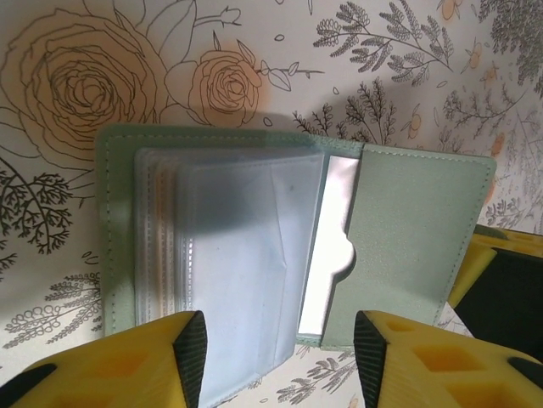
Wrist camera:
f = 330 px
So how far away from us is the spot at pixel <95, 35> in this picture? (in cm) 8.6 cm
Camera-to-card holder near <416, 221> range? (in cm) 13.9 cm
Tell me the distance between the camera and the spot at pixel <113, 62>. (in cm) 9.0 cm
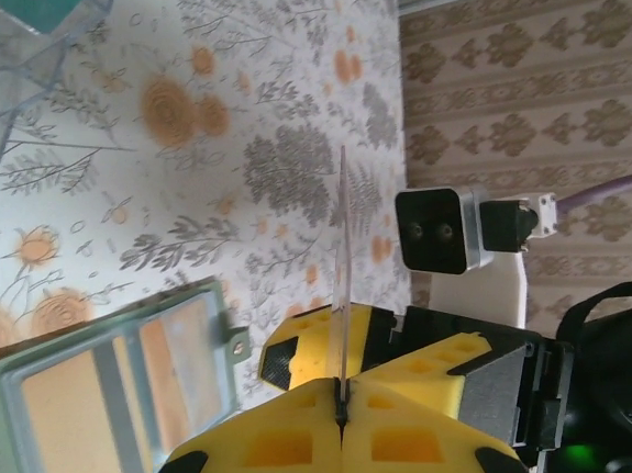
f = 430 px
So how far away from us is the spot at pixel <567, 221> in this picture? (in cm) 63.8 cm
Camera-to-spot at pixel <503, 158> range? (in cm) 68.2 cm
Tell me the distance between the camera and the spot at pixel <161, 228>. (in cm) 27.9 cm
